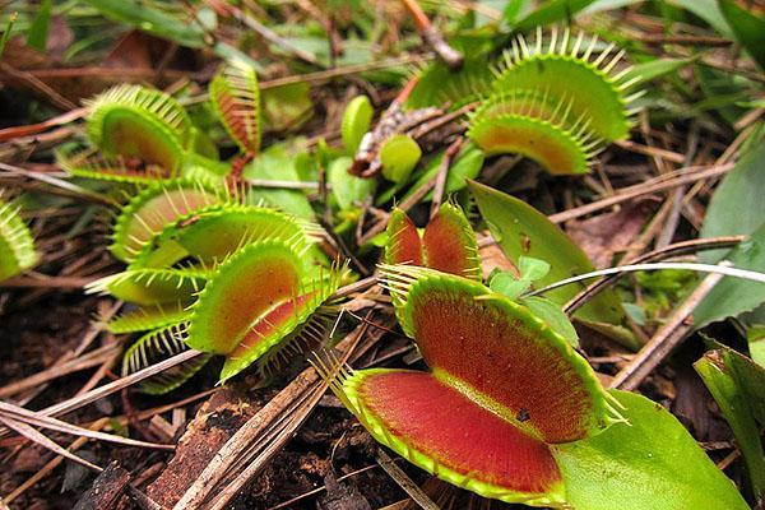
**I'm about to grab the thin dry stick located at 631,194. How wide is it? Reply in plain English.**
The physical width of the thin dry stick located at 631,194 comes out to 0.2 cm.

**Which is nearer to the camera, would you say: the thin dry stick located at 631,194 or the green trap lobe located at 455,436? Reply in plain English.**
In the depth comparison of the thin dry stick located at 631,194 and the green trap lobe located at 455,436, the closer one is the green trap lobe.

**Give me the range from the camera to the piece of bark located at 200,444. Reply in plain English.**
The distance between the lens and the piece of bark located at 200,444 is 12.2 cm.

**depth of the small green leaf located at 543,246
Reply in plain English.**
The picture puts the small green leaf located at 543,246 at a depth of 13.7 cm.

